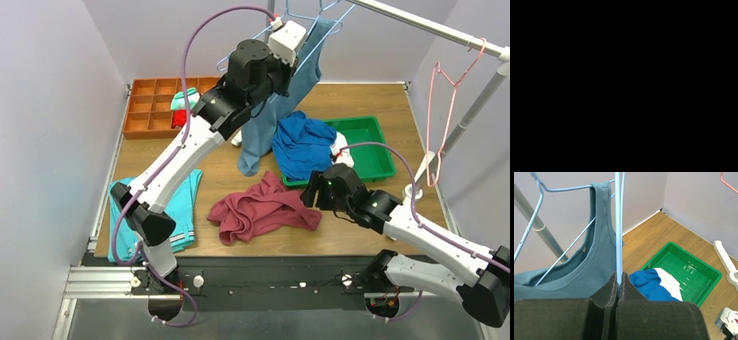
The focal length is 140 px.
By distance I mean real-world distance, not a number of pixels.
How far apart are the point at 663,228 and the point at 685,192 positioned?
0.654 ft

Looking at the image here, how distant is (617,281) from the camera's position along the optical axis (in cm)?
11.3

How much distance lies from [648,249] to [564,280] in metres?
0.47

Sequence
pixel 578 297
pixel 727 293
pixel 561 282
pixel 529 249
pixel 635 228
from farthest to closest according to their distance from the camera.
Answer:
pixel 635 228
pixel 727 293
pixel 529 249
pixel 578 297
pixel 561 282

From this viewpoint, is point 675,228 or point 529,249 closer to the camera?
point 529,249

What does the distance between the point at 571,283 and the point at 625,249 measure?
0.42m

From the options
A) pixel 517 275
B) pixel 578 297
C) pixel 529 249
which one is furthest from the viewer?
pixel 529 249

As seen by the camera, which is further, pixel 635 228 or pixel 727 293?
pixel 635 228

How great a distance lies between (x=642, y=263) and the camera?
63.9cm

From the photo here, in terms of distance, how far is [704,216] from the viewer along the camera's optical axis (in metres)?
0.66

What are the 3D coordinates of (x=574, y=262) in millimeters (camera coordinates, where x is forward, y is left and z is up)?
(312, 121, -10)

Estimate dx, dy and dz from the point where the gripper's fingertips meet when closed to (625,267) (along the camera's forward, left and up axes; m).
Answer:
(0.486, -0.001, -0.028)

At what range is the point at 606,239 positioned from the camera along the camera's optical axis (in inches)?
14.70

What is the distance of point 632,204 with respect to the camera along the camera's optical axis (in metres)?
0.67

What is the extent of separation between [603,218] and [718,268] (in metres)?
0.55

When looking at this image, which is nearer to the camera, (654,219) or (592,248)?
(592,248)

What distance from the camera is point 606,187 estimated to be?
0.30 metres

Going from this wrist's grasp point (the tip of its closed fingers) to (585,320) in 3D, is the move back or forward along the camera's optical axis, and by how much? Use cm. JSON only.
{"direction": "back", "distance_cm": 11.4}

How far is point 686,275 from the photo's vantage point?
58.3 cm

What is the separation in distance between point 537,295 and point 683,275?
1.749 ft

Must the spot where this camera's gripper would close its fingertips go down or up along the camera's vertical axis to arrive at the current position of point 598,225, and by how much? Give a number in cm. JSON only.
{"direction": "up", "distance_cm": 9.5}

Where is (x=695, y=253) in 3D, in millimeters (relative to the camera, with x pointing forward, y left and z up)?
(642, -325, 20)

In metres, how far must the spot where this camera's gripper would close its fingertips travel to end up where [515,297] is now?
0.16

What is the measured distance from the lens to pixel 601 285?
420 millimetres

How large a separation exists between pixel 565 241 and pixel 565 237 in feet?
0.07

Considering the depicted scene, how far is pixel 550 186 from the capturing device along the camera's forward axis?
40.3 cm

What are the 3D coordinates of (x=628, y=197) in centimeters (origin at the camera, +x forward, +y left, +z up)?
(61.9, -0.8, 27.5)
